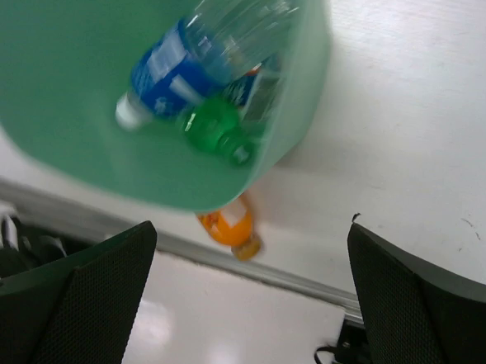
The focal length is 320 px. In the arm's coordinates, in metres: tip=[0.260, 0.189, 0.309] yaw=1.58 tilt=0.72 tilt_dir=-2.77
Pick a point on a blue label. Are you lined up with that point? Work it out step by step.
Blue label: at (169, 80)
Spot straight below the gripper: (326, 160)
Offset right in the picture ≈ -0.112 m
Offset up in the picture ≈ 0.082 m
Picture right, in the arm's axes = (cos(yaw), sin(yaw)) = (cos(1.58), sin(1.58)) = (-0.009, 1.000)
Picture up, in the arm's axes = (-sin(yaw), cos(yaw)) = (-1.000, -0.009)
Move = offset right × picture right + offset up × picture up = -0.112 × (-0.009, 1.000) + 0.082 × (-1.000, -0.009) = (-0.081, -0.113) m
New position = tip + move = (0.260, 0.189) + (-0.081, -0.113) = (0.179, 0.076) m
Distance to move = √((-0.081)² + (-0.113)²) = 0.139 m
Lined up (within 0.02 m)? 0.139 ≥ 0.02, so no
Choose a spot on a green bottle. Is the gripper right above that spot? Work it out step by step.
Green bottle: at (211, 125)
Spot straight below the gripper: (326, 160)
Offset right in the picture ≈ -0.103 m
Offset up in the picture ≈ 0.044 m
Picture right, in the arm's axes = (cos(yaw), sin(yaw)) = (cos(1.58), sin(1.58)) = (-0.009, 1.000)
Picture up, in the arm's axes = (-sin(yaw), cos(yaw)) = (-1.000, -0.009)
Move = offset right × picture right + offset up × picture up = -0.103 × (-0.009, 1.000) + 0.044 × (-1.000, -0.009) = (-0.043, -0.103) m
New position = tip + move = (0.260, 0.189) + (-0.043, -0.103) = (0.217, 0.086) m
Distance to move = √((-0.043)² + (-0.103)²) = 0.112 m
Lined up (within 0.02 m)? 0.112 ≥ 0.02, so no
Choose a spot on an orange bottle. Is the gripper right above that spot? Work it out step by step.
Orange bottle: at (228, 224)
Spot straight below the gripper: (326, 160)
Offset right in the picture ≈ -0.114 m
Offset up in the picture ≈ -0.082 m
Picture right, in the arm's axes = (cos(yaw), sin(yaw)) = (cos(1.58), sin(1.58)) = (-0.009, 1.000)
Picture up, in the arm's axes = (-sin(yaw), cos(yaw)) = (-1.000, -0.009)
Move = offset right × picture right + offset up × picture up = -0.114 × (-0.009, 1.000) + (-0.082) × (-1.000, -0.009) = (0.083, -0.113) m
New position = tip + move = (0.260, 0.189) + (0.083, -0.113) = (0.343, 0.076) m
Distance to move = √(0.083² + (-0.113)²) = 0.140 m
Lined up (within 0.02 m)? 0.140 ≥ 0.02, so no
